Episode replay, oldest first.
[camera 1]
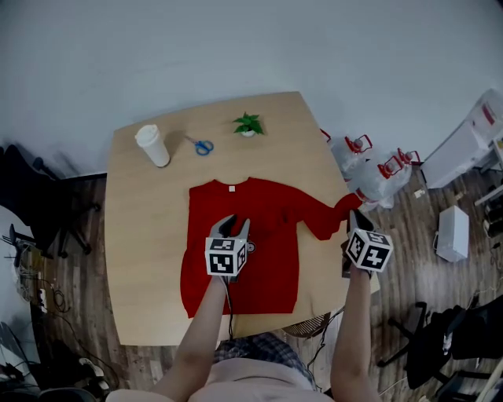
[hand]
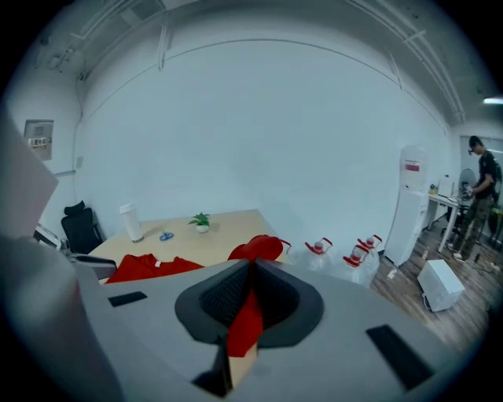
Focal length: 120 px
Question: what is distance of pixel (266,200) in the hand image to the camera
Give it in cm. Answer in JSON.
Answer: {"estimate_cm": 82.9}

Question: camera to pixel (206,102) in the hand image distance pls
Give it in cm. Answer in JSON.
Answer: {"estimate_cm": 65.4}

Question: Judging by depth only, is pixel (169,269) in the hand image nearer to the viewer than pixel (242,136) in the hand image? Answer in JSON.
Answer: {"estimate": true}

